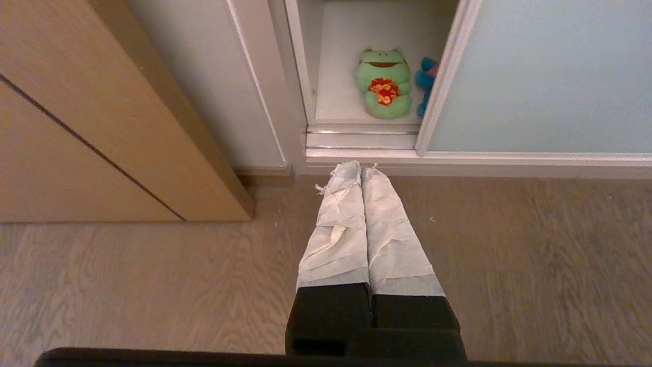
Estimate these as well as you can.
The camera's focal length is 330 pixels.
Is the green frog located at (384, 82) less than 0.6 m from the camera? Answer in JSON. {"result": false}
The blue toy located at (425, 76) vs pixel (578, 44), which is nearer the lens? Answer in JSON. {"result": "pixel (578, 44)"}
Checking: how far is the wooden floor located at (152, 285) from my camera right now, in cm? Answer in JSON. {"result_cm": 73.6}
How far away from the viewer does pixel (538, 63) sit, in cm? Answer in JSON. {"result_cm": 51.0}
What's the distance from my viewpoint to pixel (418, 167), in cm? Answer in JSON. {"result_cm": 78.8}
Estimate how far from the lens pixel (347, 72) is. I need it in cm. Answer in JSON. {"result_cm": 85.4}
